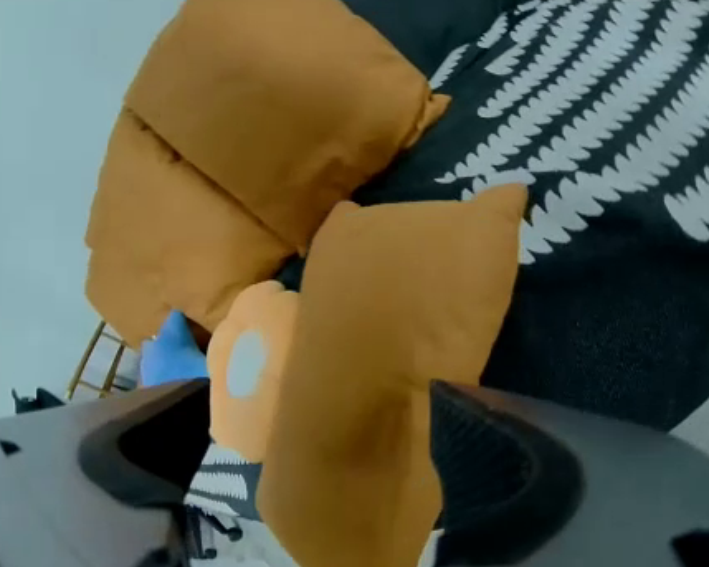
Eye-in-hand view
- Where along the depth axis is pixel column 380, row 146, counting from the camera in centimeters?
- Approximately 34.2 centimeters.
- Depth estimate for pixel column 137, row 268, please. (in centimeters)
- 46.0 centimeters.
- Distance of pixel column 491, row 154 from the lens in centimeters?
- About 25.1 centimeters.
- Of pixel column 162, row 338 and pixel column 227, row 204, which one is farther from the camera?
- Pixel column 162, row 338, by depth.
